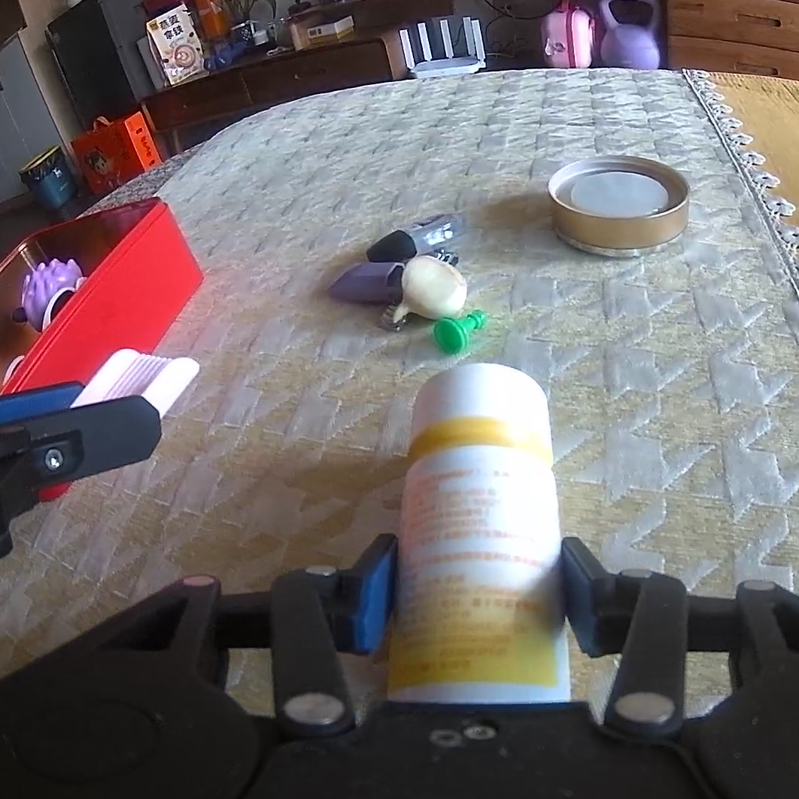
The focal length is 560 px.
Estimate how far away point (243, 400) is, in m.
0.24
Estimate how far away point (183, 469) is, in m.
0.22
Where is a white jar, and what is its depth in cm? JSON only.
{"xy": [478, 625], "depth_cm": 10.4}
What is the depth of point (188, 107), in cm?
172.0
